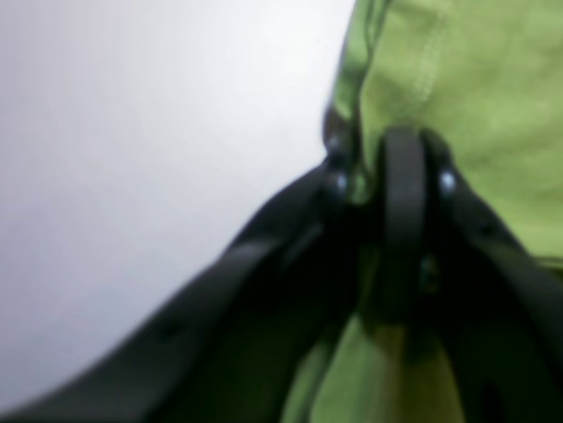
the point at 218,1 range from camera (metres): 0.132
3D distance between the point at 358,99 and the point at 218,1 (metres): 0.048
the point at 116,314 depth (from camera) (metres): 0.123
